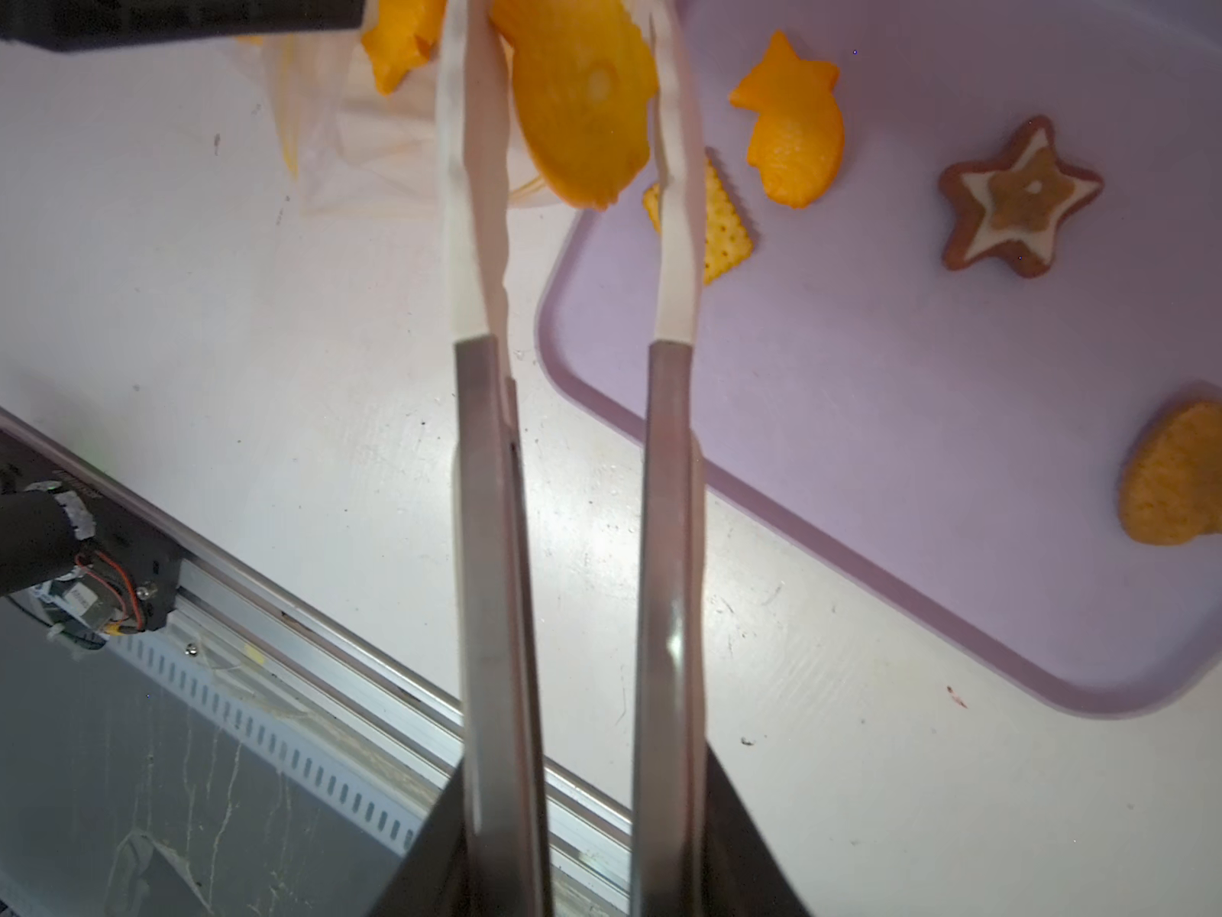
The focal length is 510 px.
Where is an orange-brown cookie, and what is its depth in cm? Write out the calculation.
Position in the image: (1011, 196)
Endpoints: (969, 161), (1055, 256)
Span in pixels = √((1055 − 969)² + (256 − 161)²) = 128 px
Physical span ≈ 4.7 cm
Depth = focal length × physical span / span in pixels = 510 × 4.7 / 128 = 18.7 cm
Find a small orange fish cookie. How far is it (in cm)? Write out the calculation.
Position in the image: (797, 141)
Endpoints: (739, 84), (841, 160)
Span in pixels = √((841 − 739)² + (160 − 84)²) = 127 px
Physical span ≈ 5.3 cm
Depth = focal length × physical span / span in pixels = 510 × 5.3 / 127 = 21.3 cm
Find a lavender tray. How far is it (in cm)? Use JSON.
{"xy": [925, 409], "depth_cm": 22.6}
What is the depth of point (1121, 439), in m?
0.209
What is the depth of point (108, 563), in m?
0.367
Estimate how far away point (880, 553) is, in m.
0.242
